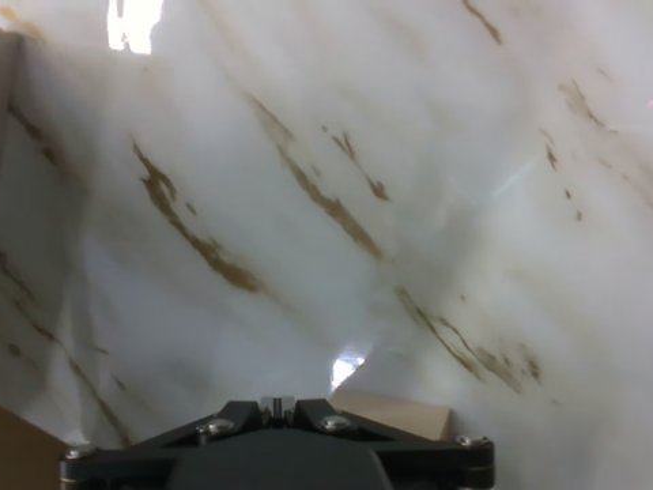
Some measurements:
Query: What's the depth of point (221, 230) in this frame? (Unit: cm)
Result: 33.5
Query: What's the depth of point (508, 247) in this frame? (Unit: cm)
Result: 28.2
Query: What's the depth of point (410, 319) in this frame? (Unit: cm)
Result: 30.5
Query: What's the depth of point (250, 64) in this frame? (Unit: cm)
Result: 30.9
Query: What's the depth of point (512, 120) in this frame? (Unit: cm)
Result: 27.1
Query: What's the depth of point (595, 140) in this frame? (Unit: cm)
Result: 26.1
